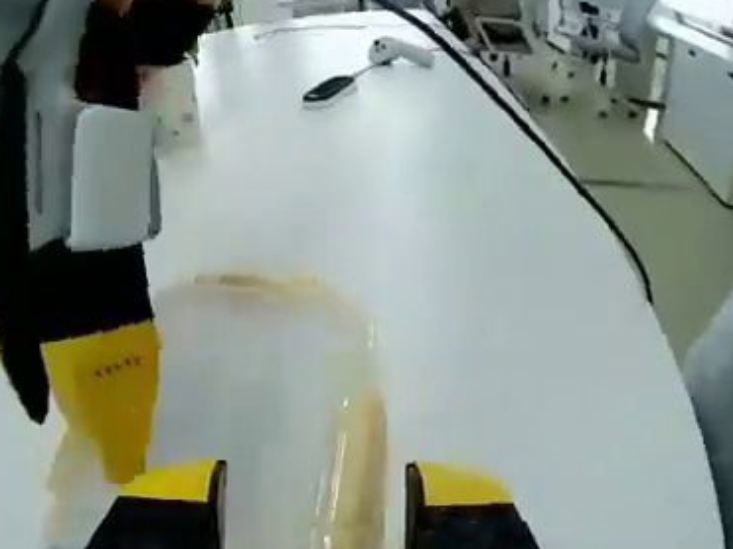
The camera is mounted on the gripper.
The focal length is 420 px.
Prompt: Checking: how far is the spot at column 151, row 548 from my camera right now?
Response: The depth of the spot at column 151, row 548 is 0.057 metres.

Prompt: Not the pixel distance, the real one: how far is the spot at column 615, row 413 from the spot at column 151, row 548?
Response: The spot at column 615, row 413 and the spot at column 151, row 548 sit about 0.234 metres from each other.

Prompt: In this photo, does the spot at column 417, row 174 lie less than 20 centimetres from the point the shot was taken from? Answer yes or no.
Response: No

